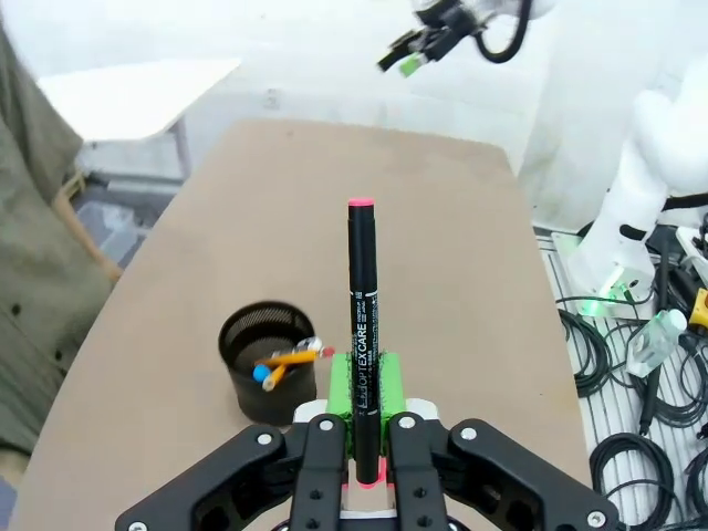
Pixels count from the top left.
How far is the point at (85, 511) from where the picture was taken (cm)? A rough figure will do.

28 cm.

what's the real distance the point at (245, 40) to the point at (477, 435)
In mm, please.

Roughly 1869 mm in a straight line.

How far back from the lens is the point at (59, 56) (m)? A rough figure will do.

That's 1.58 m.

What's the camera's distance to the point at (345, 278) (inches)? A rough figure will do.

Maybe 20 in.

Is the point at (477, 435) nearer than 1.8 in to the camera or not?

no

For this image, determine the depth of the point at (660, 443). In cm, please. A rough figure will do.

Its depth is about 48 cm.

